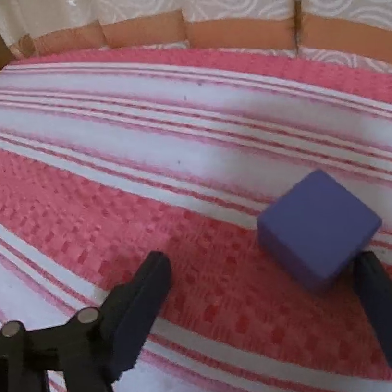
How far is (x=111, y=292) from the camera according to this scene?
0.302 ft

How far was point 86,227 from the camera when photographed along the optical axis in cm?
15.0

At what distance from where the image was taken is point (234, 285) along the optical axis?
120mm

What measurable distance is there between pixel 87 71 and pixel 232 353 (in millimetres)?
261

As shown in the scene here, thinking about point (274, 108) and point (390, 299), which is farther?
point (274, 108)

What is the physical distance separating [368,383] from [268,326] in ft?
0.158

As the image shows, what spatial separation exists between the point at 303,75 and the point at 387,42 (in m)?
0.072

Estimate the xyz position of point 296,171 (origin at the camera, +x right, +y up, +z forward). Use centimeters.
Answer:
(5.2, 1.3, 14.7)

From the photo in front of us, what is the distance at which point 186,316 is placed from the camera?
4.55 inches

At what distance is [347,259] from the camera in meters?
0.097

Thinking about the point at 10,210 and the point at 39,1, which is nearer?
the point at 10,210

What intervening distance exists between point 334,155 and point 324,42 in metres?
0.106

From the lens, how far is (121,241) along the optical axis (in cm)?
14.2

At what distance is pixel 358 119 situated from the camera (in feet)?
0.529

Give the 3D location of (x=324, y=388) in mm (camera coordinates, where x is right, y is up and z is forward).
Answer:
(44, -75, 87)

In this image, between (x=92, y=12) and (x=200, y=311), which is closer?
(x=200, y=311)

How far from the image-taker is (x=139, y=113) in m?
0.197
